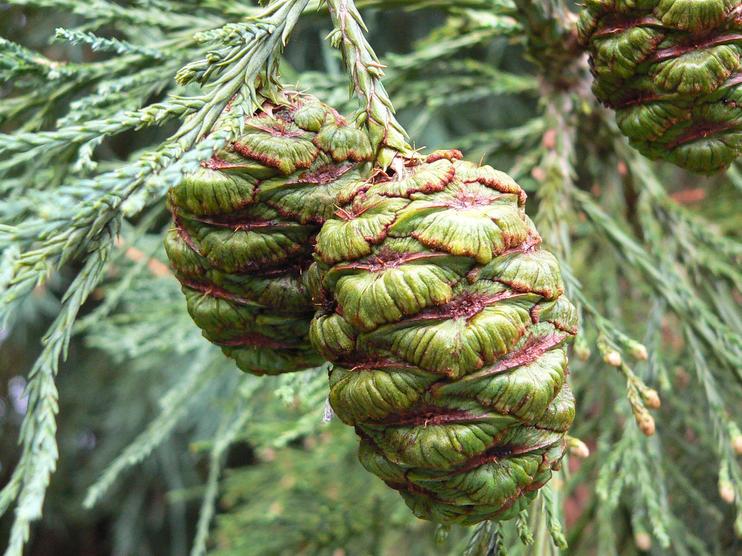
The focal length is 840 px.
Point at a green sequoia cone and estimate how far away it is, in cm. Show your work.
Position in the image: (446, 338)
Edge pixels: (407, 163), (484, 519)
Apparent size = √((484 - 407)² + (519 - 163)²) = 364 px
Actual size ≈ 5.8 cm
Distance from the camera = focal length × actual size / apparent size = 840 × 5.8 / 364 = 13.4 cm
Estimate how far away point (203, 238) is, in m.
0.148
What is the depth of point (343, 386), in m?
0.137
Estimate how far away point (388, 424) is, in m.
0.135
